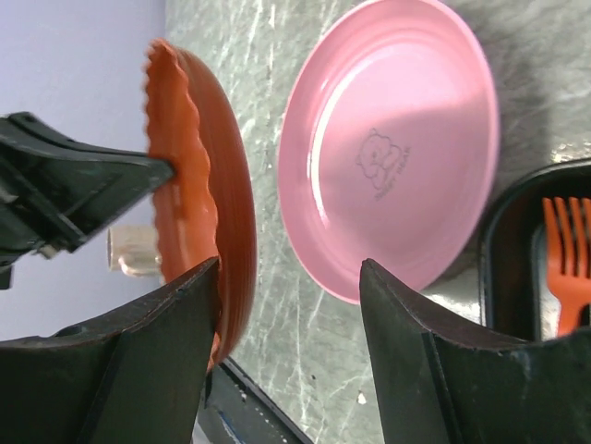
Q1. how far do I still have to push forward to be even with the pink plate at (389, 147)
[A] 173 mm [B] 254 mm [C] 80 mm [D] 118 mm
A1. [D] 118 mm

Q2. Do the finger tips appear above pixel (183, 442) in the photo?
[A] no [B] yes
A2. [B] yes

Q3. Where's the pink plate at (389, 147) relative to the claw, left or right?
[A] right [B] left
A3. [A] right

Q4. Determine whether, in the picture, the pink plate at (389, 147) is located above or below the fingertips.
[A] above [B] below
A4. [A] above

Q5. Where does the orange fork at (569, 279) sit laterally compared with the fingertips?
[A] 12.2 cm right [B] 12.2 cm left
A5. [A] 12.2 cm right

